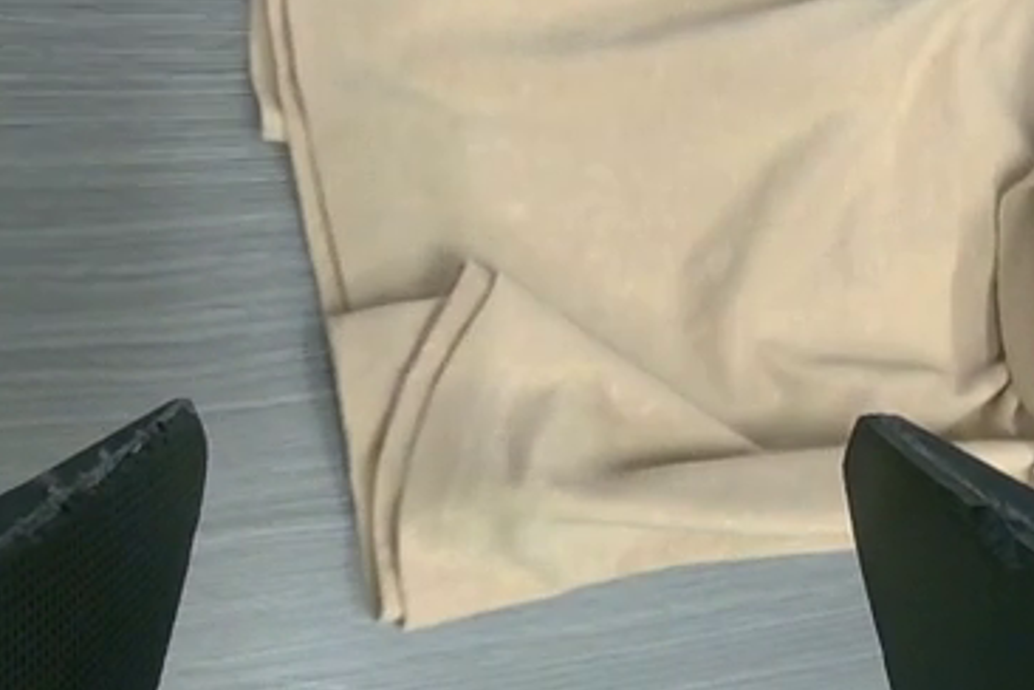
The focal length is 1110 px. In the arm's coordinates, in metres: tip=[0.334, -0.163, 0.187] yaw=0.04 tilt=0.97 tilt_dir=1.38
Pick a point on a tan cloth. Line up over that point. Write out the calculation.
Tan cloth: at (654, 216)
Spot straight below the gripper: (348, 400)
Gap right in the image ≈ 0.092 m
Gap up in the image ≈ 0.054 m
Image right, in the arm's axes = (cos(yaw), sin(yaw)) = (cos(0.04), sin(0.04)) = (0.999, 0.040)
Image up, in the arm's axes = (-sin(yaw), cos(yaw)) = (-0.040, 0.999)
Move = gap right × image right + gap up × image up = 0.092 × (0.999, 0.040) + 0.054 × (-0.040, 0.999) = (0.090, 0.058) m
Target = tip + move = (0.334, -0.163) + (0.090, 0.058) = (0.424, -0.105) m
Distance to move = √(0.090² + 0.058²) = 0.107 m
Lined up before the move (within 0.02 m)? 0.107 ≥ 0.02, so no
